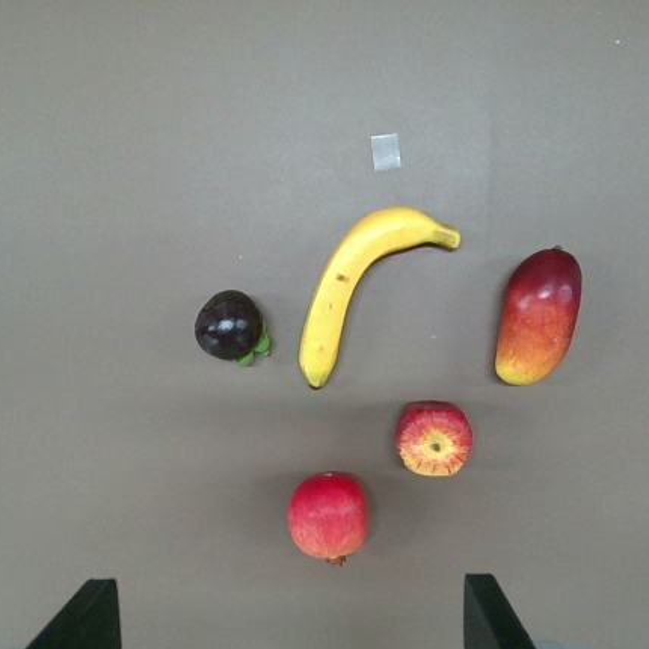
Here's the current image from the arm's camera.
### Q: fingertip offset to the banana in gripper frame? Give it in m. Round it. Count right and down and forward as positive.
[0.03, -0.10, 0.36]

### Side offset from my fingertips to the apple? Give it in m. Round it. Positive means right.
0.10

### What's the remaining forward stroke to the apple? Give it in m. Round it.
0.34

